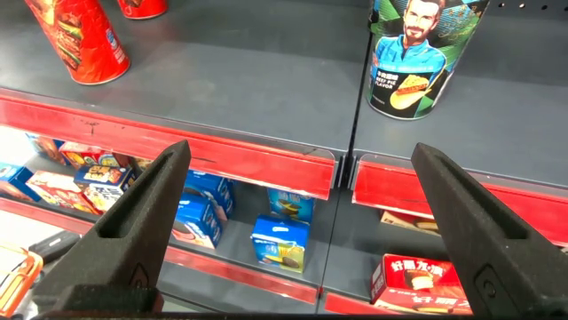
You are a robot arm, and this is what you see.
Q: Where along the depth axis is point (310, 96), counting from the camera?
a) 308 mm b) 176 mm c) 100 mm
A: a
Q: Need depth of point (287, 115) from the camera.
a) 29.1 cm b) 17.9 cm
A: a
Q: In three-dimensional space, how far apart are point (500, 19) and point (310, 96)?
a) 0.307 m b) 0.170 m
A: a
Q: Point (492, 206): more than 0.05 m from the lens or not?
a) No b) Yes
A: b
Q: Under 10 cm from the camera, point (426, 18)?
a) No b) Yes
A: a
